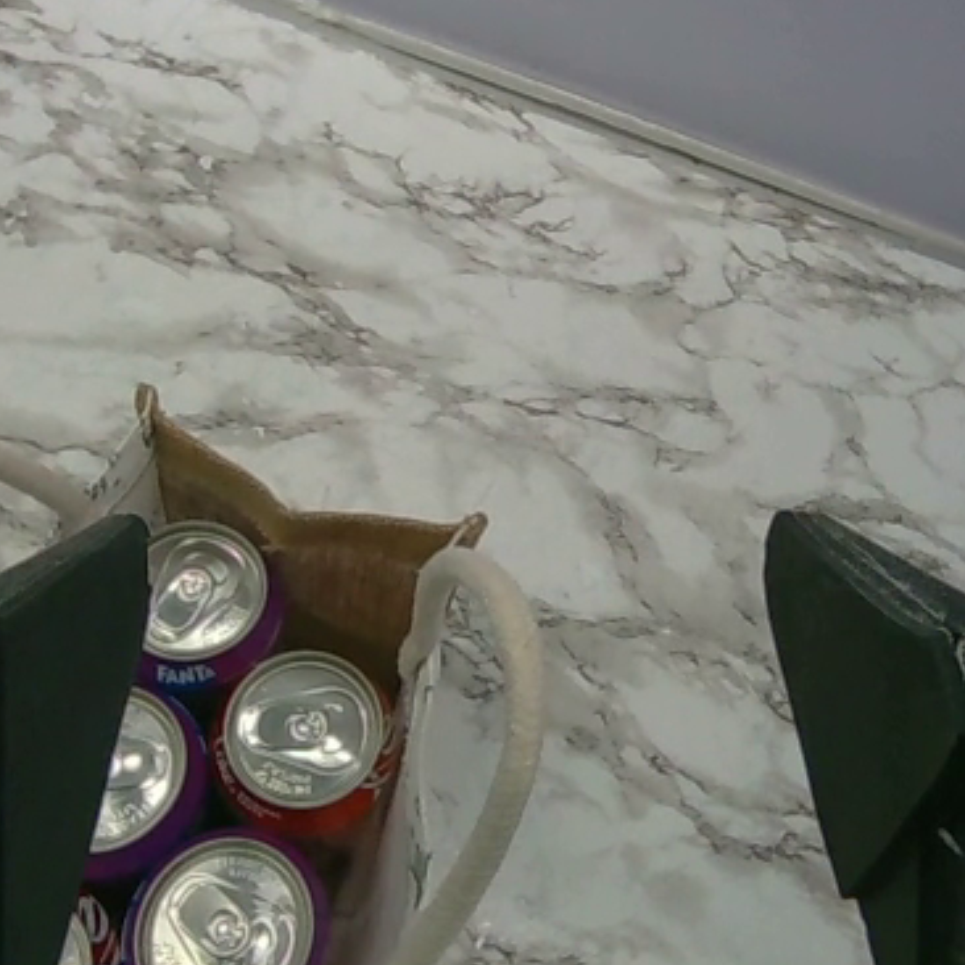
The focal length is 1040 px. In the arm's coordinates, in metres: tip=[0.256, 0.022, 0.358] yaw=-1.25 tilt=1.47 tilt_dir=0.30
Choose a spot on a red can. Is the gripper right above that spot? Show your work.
Red can: at (304, 747)
Where the gripper would land: (350, 863)
Gap right in the image ≈ -0.019 m
Gap up in the image ≈ 0.032 m
Image right, in the arm's axes = (cos(yaw), sin(yaw)) = (cos(-1.25), sin(-1.25)) = (0.315, -0.949)
Image up, in the arm's axes = (-sin(yaw), cos(yaw)) = (0.949, 0.315)
Move = gap right × image right + gap up × image up = -0.019 × (0.315, -0.949) + 0.032 × (0.949, 0.315) = (0.024, 0.028) m
New position = tip + move = (0.256, 0.022) + (0.024, 0.028) = (0.280, 0.050) m
Distance to move = √(0.024² + 0.028²) = 0.037 m
Lined up (within 0.02 m)? 0.037 ≥ 0.02, so no
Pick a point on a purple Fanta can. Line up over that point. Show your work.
Purple Fanta can: at (228, 926)
Where the gripper would land: (350, 863)
Gap right in the image ≈ -0.037 m
Gap up in the image ≈ -0.023 m
Image right, in the arm's axes = (cos(yaw), sin(yaw)) = (cos(-1.25), sin(-1.25)) = (0.315, -0.949)
Image up, in the arm's axes = (-sin(yaw), cos(yaw)) = (0.949, 0.315)
Move = gap right × image right + gap up × image up = -0.037 × (0.315, -0.949) + (-0.023) × (0.949, 0.315) = (-0.033, 0.028) m
New position = tip + move = (0.256, 0.022) + (-0.033, 0.028) = (0.223, 0.050) m
Distance to move = √((-0.033)² + 0.028²) = 0.043 m
Already lined up (within 0.02 m)? 0.043 ≥ 0.02, so no
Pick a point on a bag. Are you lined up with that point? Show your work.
Bag: at (370, 581)
Where the gripper would land: (350, 863)
Gap right in the image ≈ 0.000 m
Gap up in the image ≈ 0.095 m
Image right, in the arm's axes = (cos(yaw), sin(yaw)) = (cos(-1.25), sin(-1.25)) = (0.315, -0.949)
Image up, in the arm's axes = (-sin(yaw), cos(yaw)) = (0.949, 0.315)
Move = gap right × image right + gap up × image up = 0.000 × (0.315, -0.949) + 0.095 × (0.949, 0.315) = (0.090, 0.030) m
New position = tip + move = (0.256, 0.022) + (0.090, 0.030) = (0.346, 0.052) m
Distance to move = √(0.090² + 0.030²) = 0.095 m
Lined up (within 0.02 m)? 0.095 ≥ 0.02, so no
